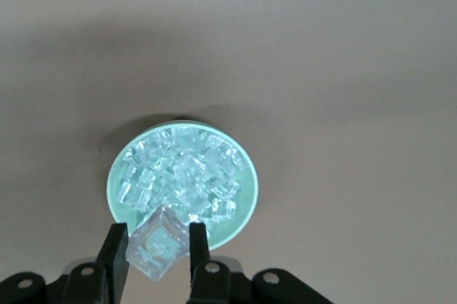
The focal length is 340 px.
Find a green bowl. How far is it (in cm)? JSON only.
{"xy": [225, 230], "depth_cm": 32.1}
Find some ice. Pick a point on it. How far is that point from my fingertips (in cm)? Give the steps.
Where the fingertips would meet: pixel (157, 241), depth ~ 16.4 cm
Ice: pixel (159, 243), depth ~ 16.5 cm
Forward = object depth - fingertip depth = 16.5 - 16.4 = 0.1 cm
Right of the fingertips ~ 0.1 cm
Down from the fingertips ~ 0.1 cm
Straight-line distance = sqrt(forward**2 + right**2 + down**2) = sqrt(0.1**2 + 0.1**2 + 0.1**2) = 0.2 cm
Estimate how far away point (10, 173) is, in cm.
35.1
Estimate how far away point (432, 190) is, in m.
0.367
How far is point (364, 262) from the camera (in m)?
0.399
